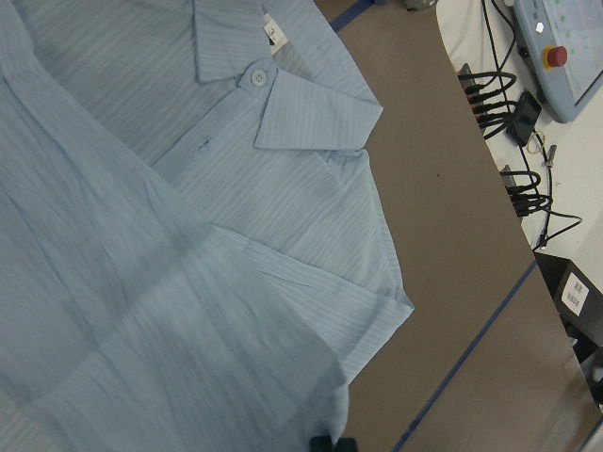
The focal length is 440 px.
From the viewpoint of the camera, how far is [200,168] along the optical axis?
0.321 metres

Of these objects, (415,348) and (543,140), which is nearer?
(415,348)

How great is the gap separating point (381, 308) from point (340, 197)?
0.390ft

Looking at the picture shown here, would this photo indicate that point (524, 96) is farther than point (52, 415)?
Yes

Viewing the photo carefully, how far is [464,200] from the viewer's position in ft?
1.604

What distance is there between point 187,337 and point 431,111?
0.324m

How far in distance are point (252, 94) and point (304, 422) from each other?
0.771 feet

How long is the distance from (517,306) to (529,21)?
1.306 feet

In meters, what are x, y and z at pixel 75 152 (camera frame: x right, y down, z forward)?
(-0.134, -0.045, 0.259)

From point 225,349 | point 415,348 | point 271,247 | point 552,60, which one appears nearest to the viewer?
point 225,349

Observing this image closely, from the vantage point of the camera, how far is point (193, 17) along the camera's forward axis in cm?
30.2

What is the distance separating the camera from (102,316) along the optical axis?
0.866 feet

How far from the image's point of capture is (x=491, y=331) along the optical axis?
0.557 meters

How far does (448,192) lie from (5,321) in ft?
1.334

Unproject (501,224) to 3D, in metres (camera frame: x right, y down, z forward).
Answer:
(0.242, -0.005, 0.532)

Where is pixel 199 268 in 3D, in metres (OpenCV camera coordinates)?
(-0.063, 0.025, 0.270)

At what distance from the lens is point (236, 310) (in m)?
0.256

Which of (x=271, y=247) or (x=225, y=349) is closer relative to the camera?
(x=225, y=349)

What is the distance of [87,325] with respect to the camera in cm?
26.2

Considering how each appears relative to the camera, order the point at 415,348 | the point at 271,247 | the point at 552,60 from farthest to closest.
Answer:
1. the point at 552,60
2. the point at 415,348
3. the point at 271,247

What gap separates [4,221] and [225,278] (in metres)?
0.129

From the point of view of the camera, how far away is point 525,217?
73.1 cm

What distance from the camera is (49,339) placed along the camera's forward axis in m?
0.256
